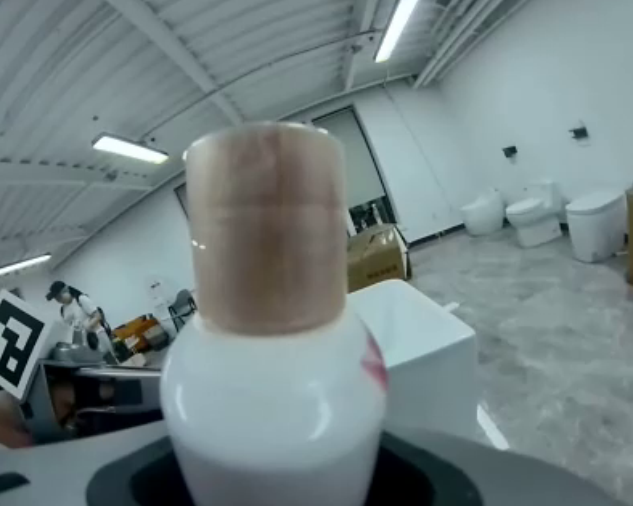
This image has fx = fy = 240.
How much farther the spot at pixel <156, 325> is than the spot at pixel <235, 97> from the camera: 1.1 m.
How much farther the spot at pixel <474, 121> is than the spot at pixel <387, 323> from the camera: 2.0 m.
